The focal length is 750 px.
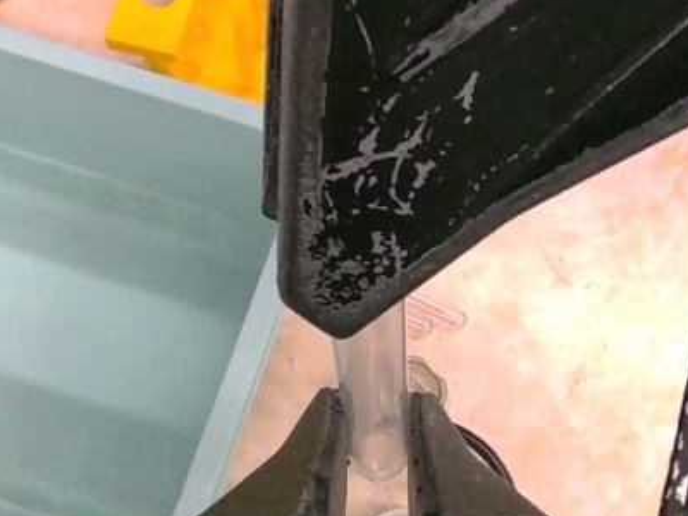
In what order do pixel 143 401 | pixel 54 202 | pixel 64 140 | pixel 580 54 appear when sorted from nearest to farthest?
pixel 580 54 < pixel 64 140 < pixel 143 401 < pixel 54 202

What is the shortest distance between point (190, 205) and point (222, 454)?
0.181m

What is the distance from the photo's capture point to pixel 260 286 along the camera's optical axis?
0.300 m

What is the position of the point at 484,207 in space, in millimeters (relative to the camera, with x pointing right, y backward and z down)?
(17, -91, -6)

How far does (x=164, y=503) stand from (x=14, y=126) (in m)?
0.215

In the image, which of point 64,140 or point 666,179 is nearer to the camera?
point 64,140

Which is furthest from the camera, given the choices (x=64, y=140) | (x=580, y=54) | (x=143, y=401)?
(x=143, y=401)

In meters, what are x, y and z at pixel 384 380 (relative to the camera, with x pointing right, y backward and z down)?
(0.007, -0.129, 0.022)

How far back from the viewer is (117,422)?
420 mm

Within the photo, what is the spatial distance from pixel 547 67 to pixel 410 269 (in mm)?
29

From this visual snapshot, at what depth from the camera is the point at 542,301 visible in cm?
44.9

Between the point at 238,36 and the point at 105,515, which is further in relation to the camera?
the point at 238,36

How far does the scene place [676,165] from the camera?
0.480 m

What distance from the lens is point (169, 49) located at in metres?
0.395

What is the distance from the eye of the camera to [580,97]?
8.4 cm

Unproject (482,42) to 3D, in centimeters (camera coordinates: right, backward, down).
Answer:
(1.5, -7.9, -2.3)

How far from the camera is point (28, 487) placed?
0.404 m

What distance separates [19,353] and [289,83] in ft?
1.325

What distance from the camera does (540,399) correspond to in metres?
0.430

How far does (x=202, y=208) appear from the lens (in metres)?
0.419

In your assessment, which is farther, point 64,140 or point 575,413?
point 575,413

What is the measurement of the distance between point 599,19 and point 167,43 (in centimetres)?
34.9

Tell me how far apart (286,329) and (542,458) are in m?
0.168
